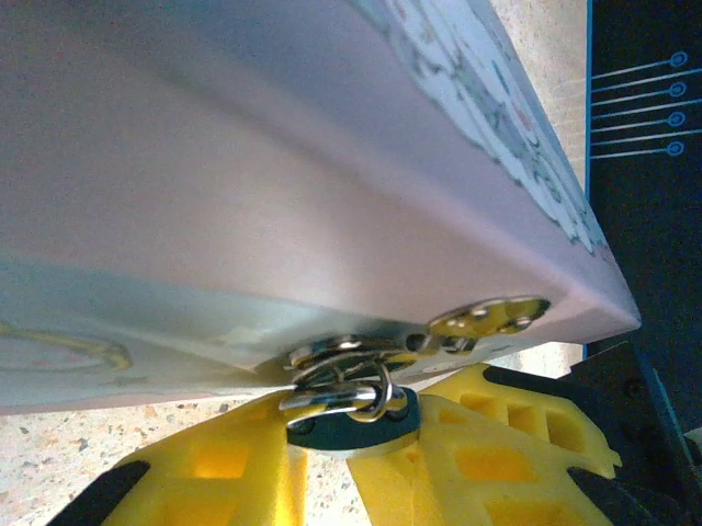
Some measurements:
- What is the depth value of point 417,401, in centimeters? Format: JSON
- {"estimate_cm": 8.2}
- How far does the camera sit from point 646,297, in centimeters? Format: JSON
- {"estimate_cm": 57.7}
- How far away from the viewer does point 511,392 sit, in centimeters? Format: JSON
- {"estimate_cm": 11.8}
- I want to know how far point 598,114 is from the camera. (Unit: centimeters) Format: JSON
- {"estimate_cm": 59.6}
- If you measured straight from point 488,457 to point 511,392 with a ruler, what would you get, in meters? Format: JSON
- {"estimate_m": 0.053}
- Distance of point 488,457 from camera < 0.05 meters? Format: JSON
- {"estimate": false}
